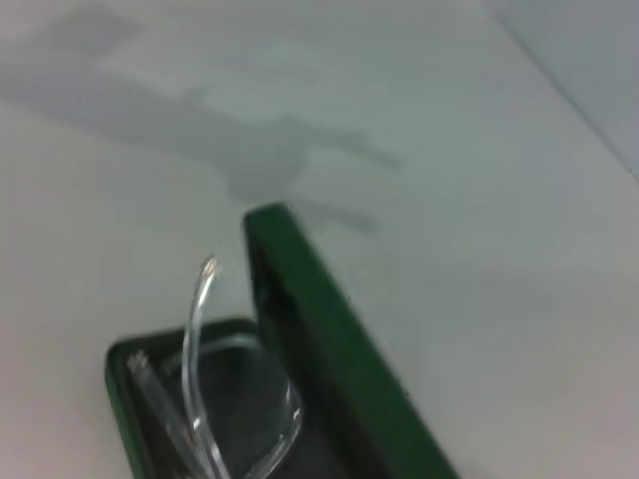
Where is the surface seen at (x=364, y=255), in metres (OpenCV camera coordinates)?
(0.024, 0.009, 0.398)

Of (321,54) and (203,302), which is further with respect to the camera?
(321,54)

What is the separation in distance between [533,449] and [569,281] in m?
0.13

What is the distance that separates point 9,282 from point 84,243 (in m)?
0.04

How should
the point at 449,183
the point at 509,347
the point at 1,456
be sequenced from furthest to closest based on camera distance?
the point at 449,183 > the point at 509,347 > the point at 1,456

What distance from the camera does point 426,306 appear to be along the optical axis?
14.99 inches

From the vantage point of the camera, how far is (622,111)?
0.53m

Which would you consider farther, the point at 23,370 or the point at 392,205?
the point at 392,205

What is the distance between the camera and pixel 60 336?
31.5cm

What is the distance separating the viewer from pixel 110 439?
0.29 metres

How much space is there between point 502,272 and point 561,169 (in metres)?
0.14

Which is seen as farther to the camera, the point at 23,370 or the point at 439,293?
the point at 439,293

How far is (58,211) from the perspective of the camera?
36.9 centimetres

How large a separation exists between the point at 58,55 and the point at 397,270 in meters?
0.26

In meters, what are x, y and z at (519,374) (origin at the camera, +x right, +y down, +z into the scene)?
(0.099, 0.067, 0.361)

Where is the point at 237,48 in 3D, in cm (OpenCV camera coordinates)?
(-6.0, -14.1, 53.8)

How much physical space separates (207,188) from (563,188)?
247 mm

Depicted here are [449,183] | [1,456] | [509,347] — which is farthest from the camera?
[449,183]

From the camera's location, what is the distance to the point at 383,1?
66.6 centimetres

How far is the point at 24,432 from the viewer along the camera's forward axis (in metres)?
0.28

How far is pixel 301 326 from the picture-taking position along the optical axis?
247 millimetres

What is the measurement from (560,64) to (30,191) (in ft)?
1.40

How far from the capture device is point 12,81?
444mm
